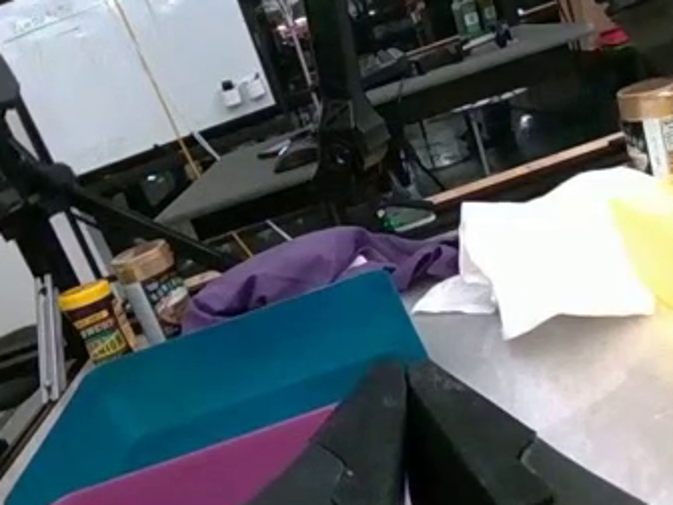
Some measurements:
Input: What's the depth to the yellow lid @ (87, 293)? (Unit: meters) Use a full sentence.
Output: The estimated depth of the yellow lid @ (87, 293) from the camera is 0.62 meters.
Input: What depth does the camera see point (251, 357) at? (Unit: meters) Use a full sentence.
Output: The camera sees point (251, 357) at a depth of 0.54 meters.
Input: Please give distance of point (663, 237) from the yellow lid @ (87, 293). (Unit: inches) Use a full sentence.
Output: The real-world distance between point (663, 237) and the yellow lid @ (87, 293) is approximately 19 inches.
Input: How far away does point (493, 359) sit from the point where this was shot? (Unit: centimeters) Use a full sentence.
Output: The z-distance from the camera to point (493, 359) is 47 centimeters.
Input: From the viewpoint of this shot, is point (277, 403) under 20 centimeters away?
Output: No
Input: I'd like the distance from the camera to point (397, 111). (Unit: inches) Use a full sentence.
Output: Point (397, 111) has a depth from the camera of 42 inches.
